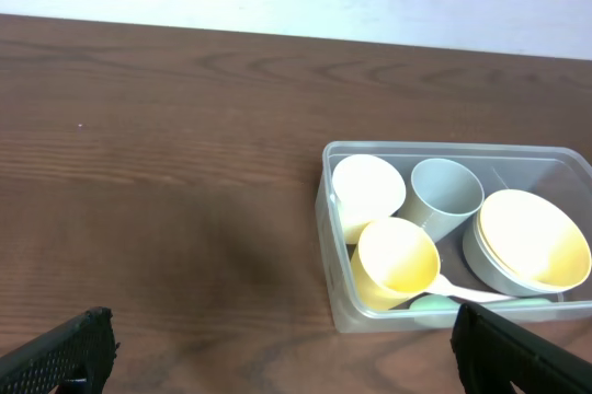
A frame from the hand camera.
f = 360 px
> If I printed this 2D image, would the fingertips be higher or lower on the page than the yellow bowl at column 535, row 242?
Lower
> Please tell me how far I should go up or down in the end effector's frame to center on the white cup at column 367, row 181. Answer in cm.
7.6 centimetres down
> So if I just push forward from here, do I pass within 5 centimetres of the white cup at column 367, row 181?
No
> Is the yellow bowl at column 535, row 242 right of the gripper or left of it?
Right
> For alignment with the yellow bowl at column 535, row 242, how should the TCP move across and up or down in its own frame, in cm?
29.6 centimetres to the right and 15.1 centimetres down
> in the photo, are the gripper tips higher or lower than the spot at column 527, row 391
Higher
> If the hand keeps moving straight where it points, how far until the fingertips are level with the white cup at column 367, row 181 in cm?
27.2 centimetres
